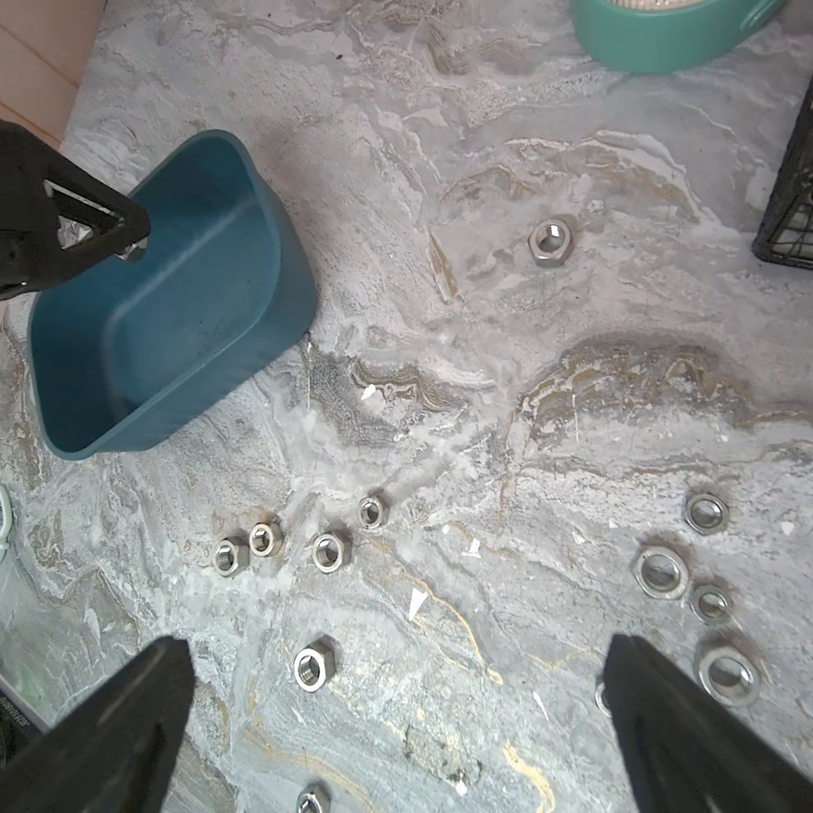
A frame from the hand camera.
Query: After a left-right mirror of this image, would the green clock sit in the left or right half?
Result: left
Query: Of the right or left border of the picture, which does the green clock sit away from?
Result: left
